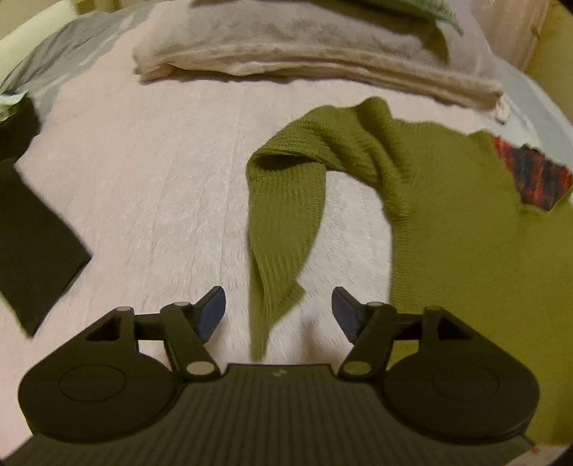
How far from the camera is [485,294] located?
201 mm

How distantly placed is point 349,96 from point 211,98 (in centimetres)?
19.4

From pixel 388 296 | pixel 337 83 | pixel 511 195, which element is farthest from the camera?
pixel 337 83

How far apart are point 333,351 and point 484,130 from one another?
16.59 inches

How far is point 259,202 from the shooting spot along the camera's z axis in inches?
9.45

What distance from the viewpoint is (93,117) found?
0.309 meters

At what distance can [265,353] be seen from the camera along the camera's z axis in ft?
0.588

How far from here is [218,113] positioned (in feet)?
1.005

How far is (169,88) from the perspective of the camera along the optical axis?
1.115 ft

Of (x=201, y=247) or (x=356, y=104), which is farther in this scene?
(x=356, y=104)

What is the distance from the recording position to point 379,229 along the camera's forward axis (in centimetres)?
23.3

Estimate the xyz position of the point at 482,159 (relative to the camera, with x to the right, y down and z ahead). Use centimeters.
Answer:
(28.3, -11.2, 30.0)

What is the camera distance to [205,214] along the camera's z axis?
0.756ft

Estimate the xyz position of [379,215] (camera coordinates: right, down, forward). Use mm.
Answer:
(87, -20, 241)

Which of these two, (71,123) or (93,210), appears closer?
(93,210)

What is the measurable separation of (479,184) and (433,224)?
0.124 m

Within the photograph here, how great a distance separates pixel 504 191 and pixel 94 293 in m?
0.482

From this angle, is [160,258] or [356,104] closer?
[160,258]

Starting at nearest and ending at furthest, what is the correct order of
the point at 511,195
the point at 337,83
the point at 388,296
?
the point at 388,296
the point at 511,195
the point at 337,83

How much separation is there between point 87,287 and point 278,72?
0.388 meters

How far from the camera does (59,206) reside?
228mm

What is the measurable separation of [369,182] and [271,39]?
27.4 centimetres

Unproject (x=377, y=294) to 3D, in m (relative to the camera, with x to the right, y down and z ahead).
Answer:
(0.073, 0.045, 0.203)
